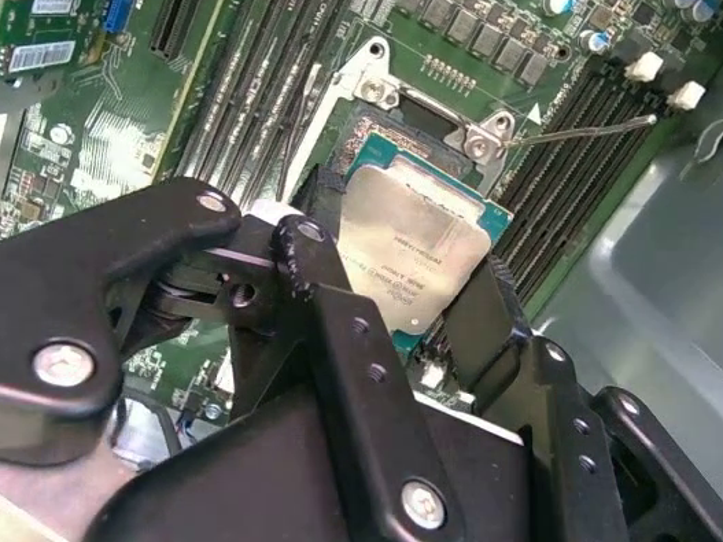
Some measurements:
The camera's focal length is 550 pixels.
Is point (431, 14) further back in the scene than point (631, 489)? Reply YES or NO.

YES

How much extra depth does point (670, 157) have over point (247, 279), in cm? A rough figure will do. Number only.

11

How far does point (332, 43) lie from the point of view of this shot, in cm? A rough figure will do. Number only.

20

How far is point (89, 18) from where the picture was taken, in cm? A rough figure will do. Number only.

17

